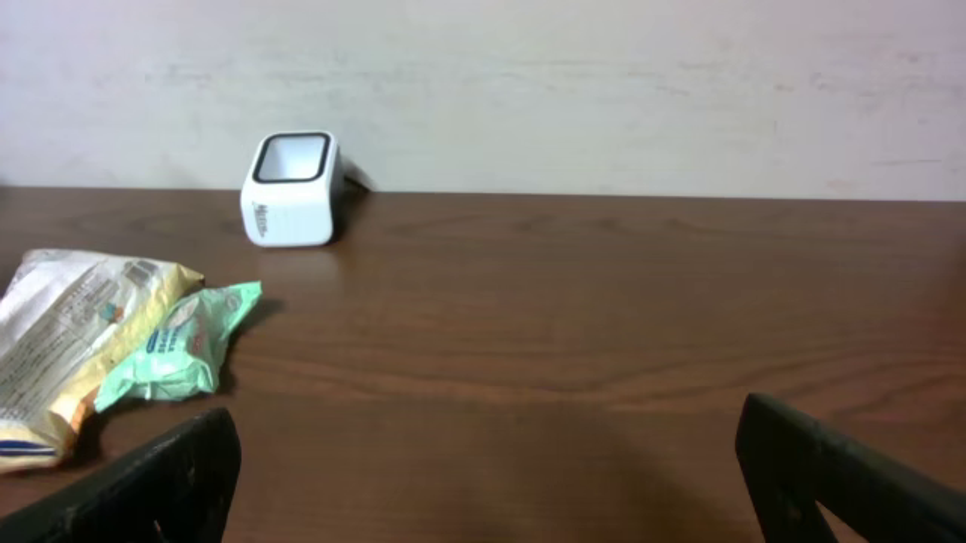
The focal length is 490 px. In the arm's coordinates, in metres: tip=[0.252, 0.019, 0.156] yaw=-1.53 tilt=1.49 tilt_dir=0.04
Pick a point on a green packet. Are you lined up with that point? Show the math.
Green packet: at (169, 370)
Spot straight below the gripper: below the picture
Offset right in the picture ≈ -0.196 m
Offset up in the picture ≈ 0.168 m
Picture right, in the arm's axes = (cos(yaw), sin(yaw)) = (cos(-1.53), sin(-1.53)) = (0.041, -0.999)
Picture up, in the arm's axes = (-sin(yaw), cos(yaw)) = (0.999, 0.041)
Move = offset right · picture right + offset up · picture up = -0.196 · (0.041, -0.999) + 0.168 · (0.999, 0.041) = (0.160, 0.203) m
Target = tip + move = (0.252, 0.019) + (0.160, 0.203) = (0.412, 0.222) m
Distance to move = √(0.160² + 0.203²) = 0.258 m
Lined up (within 0.02 m)? 0.258 ≥ 0.02, so no
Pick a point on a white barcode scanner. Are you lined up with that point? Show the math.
White barcode scanner: at (293, 186)
Spot straight below the gripper: below the picture
Offset right in the picture ≈ -0.181 m
Offset up in the picture ≈ 0.385 m
Picture right, in the arm's axes = (cos(yaw), sin(yaw)) = (cos(-1.53), sin(-1.53)) = (0.041, -0.999)
Picture up, in the arm's axes = (-sin(yaw), cos(yaw)) = (0.999, 0.041)
Move = offset right · picture right + offset up · picture up = -0.181 · (0.041, -0.999) + 0.385 · (0.999, 0.041) = (0.377, 0.197) m
Target = tip + move = (0.252, 0.019) + (0.377, 0.197) = (0.629, 0.216) m
Distance to move = √(0.377² + 0.197²) = 0.425 m
Lined up (within 0.02 m)? 0.425 ≥ 0.02, so no
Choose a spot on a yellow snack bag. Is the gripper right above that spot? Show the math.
Yellow snack bag: at (88, 300)
Spot straight below the gripper: below the picture
Offset right in the picture ≈ -0.271 m
Offset up in the picture ≈ 0.212 m
Picture right, in the arm's axes = (cos(yaw), sin(yaw)) = (cos(-1.53), sin(-1.53)) = (0.041, -0.999)
Picture up, in the arm's axes = (-sin(yaw), cos(yaw)) = (0.999, 0.041)
Move = offset right · picture right + offset up · picture up = -0.271 · (0.041, -0.999) + 0.212 · (0.999, 0.041) = (0.201, 0.279) m
Target = tip + move = (0.252, 0.019) + (0.201, 0.279) = (0.453, 0.298) m
Distance to move = √(0.201² + 0.279²) = 0.344 m
Lined up (within 0.02 m)? 0.344 ≥ 0.02, so no
